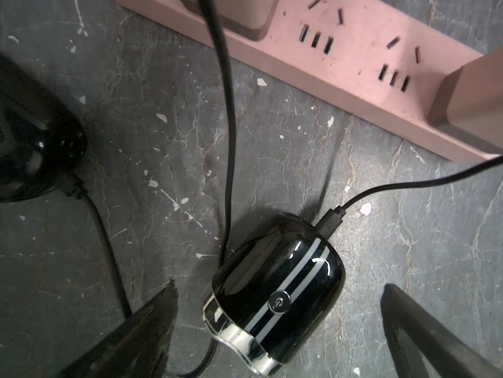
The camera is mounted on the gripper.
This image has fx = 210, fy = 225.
left or right from the fingertips to the pink power strip	right
distance from camera to the pink power strip	101 mm
wrist cam up-down from the gripper's centerline to the pink power strip	up 89 mm
